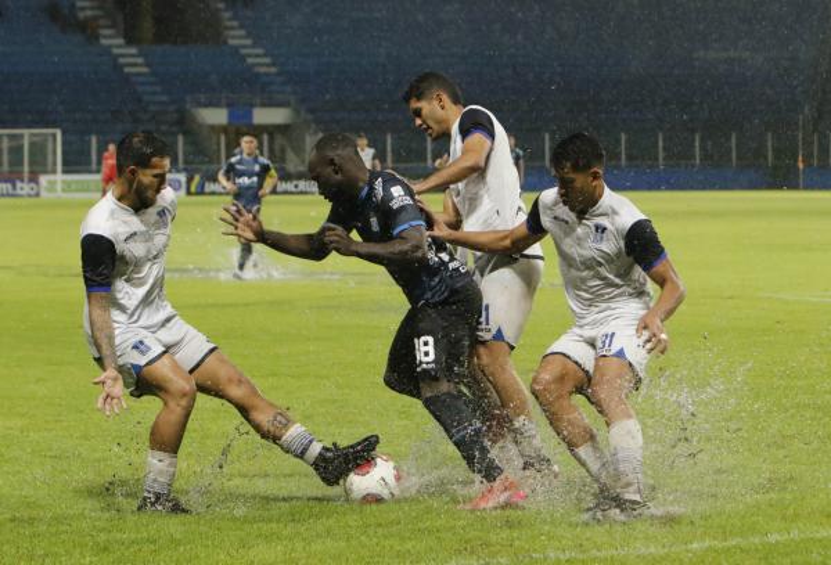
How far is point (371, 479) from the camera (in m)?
14.19
